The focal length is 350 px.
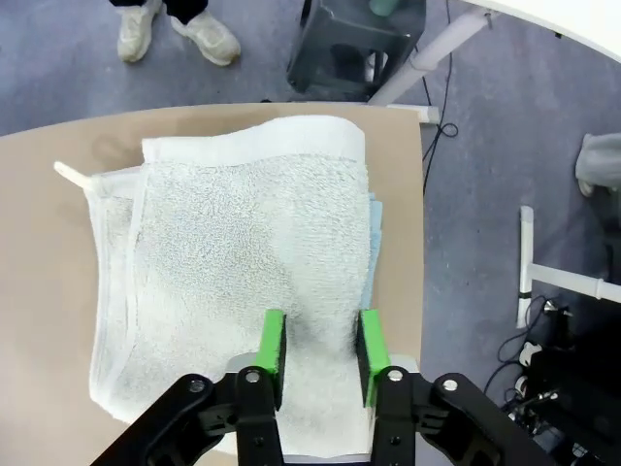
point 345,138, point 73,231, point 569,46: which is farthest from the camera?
point 569,46

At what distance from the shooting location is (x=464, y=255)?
3.967 feet

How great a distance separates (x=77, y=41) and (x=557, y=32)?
1.45 metres

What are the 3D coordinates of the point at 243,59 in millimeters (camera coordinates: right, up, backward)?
(-228, 602, -1057)

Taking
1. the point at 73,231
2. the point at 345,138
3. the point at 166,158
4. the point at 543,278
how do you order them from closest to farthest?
the point at 345,138 → the point at 166,158 → the point at 73,231 → the point at 543,278

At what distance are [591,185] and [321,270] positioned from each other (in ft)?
5.54

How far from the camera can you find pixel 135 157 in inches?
8.91

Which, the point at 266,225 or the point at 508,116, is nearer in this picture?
the point at 266,225

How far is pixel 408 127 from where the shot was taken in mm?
253

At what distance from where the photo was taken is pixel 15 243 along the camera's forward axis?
0.710 ft

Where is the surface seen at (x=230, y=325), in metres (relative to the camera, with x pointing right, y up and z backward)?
(-0.038, -0.040, -0.159)

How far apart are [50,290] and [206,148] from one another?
0.614ft

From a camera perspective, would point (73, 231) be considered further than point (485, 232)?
No

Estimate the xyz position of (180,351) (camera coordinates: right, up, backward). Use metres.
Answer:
(-0.067, -0.058, -0.168)

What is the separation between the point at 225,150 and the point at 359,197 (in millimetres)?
67

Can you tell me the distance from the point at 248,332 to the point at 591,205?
177.3 centimetres

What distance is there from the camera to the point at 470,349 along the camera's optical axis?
1250mm

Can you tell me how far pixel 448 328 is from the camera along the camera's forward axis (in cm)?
122.8

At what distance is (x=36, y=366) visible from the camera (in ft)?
0.74

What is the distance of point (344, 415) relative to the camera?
0.16m

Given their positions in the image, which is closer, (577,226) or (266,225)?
(266,225)

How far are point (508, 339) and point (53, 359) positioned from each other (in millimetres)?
1507

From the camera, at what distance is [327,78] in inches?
40.99
